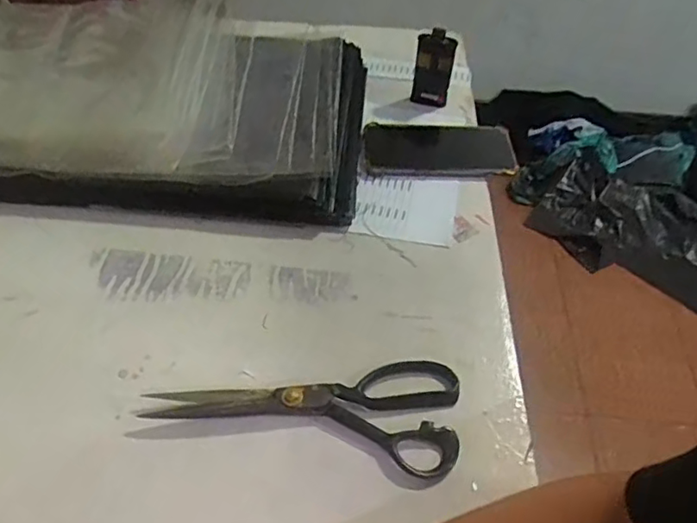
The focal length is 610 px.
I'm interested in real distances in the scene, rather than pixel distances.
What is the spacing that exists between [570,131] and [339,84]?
4.173 ft

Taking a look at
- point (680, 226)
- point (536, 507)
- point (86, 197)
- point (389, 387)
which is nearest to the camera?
point (536, 507)

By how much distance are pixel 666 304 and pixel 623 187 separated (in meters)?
0.338

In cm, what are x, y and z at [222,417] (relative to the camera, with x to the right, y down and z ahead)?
(-9.8, 12.0, 46.8)

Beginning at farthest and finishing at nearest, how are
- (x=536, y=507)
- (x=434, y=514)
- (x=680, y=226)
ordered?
(x=680, y=226) > (x=434, y=514) > (x=536, y=507)

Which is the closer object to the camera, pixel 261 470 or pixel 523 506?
pixel 523 506

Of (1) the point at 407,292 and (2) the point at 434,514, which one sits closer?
(2) the point at 434,514

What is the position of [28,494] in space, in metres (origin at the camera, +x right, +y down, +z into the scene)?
(-0.234, 0.170, 0.442)

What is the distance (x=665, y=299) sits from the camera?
1652 mm

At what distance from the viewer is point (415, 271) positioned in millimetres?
575

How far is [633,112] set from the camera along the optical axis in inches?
76.62

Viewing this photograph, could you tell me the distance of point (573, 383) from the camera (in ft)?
4.803

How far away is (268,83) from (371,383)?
0.369m

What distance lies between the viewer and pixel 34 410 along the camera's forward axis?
0.478 metres

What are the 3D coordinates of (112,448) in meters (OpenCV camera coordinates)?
(-0.180, 0.143, 0.463)

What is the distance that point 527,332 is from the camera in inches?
61.63

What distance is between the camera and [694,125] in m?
1.853

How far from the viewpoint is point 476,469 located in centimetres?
45.1

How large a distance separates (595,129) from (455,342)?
1.448 meters

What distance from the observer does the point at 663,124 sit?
71.31 inches

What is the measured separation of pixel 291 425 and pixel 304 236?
20.5 cm

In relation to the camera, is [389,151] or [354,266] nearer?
[354,266]

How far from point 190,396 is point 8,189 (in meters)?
0.312
